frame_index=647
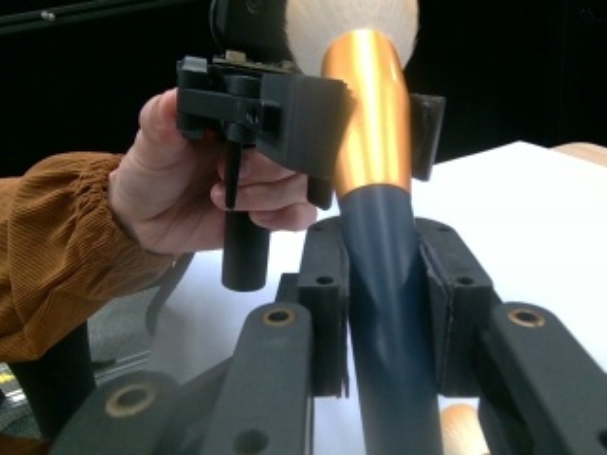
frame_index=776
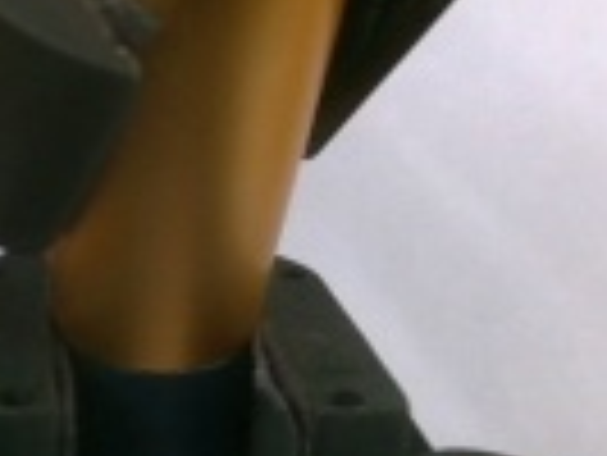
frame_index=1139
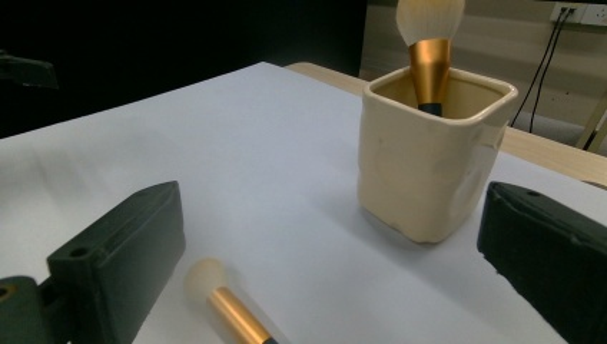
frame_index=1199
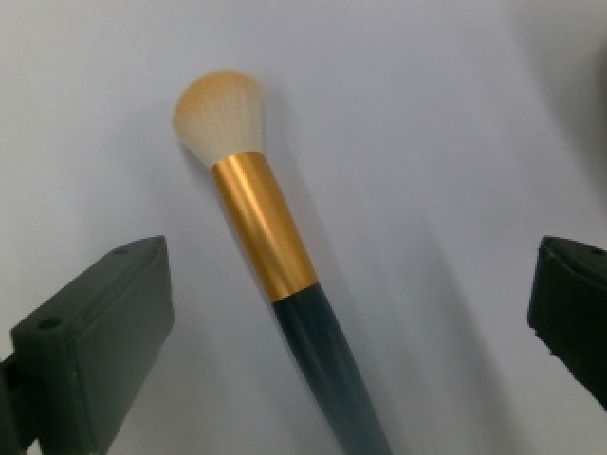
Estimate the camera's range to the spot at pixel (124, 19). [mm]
approximately 159mm
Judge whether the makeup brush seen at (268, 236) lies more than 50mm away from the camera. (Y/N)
Y
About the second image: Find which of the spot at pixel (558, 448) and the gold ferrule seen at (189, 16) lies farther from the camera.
the spot at pixel (558, 448)
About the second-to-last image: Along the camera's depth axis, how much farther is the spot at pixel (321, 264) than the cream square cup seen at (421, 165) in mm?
approximately 36mm
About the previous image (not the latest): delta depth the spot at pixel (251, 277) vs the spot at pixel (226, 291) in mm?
approximately 30mm
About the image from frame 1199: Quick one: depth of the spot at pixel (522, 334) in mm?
approximately 134mm
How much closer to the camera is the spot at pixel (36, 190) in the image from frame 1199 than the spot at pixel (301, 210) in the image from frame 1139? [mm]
129mm
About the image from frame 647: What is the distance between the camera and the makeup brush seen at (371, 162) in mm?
approximately 87mm
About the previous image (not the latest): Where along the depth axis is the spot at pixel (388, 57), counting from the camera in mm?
approximately 1601mm
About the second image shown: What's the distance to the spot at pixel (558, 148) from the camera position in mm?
approximately 298mm
